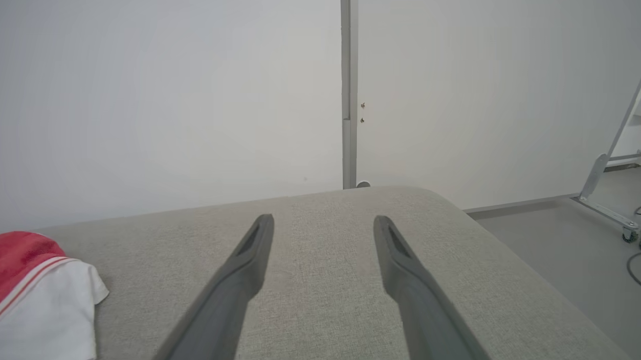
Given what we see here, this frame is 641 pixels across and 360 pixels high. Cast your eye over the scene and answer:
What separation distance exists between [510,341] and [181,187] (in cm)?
63.3

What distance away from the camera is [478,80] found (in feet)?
2.237

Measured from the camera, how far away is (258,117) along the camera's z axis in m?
0.558

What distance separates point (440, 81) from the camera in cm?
66.4

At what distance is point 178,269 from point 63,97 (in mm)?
452

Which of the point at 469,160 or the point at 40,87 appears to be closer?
the point at 40,87

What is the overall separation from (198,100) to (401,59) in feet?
1.569

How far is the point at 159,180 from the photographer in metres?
0.576

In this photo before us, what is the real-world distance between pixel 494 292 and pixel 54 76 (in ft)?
2.529

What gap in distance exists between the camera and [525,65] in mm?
683

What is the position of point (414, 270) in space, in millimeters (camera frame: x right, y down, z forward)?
(28, 27, 76)

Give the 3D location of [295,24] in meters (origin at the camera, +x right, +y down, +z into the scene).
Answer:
(-0.049, -0.306, 0.491)

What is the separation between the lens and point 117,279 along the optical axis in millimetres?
287

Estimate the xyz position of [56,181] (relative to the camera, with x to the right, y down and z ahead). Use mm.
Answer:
(-576, 4, 529)

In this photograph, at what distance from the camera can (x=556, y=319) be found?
233 mm

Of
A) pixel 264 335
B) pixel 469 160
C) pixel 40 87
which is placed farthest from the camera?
pixel 469 160

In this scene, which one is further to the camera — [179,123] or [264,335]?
[179,123]

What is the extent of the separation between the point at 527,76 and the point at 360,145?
51.8 cm

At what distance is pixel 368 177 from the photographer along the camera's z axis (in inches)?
29.76

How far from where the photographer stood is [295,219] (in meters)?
0.391

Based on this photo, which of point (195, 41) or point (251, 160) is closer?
point (195, 41)

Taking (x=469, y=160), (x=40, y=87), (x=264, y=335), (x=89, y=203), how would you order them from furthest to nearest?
(x=469, y=160) → (x=89, y=203) → (x=40, y=87) → (x=264, y=335)

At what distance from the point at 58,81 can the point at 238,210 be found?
1.402 feet
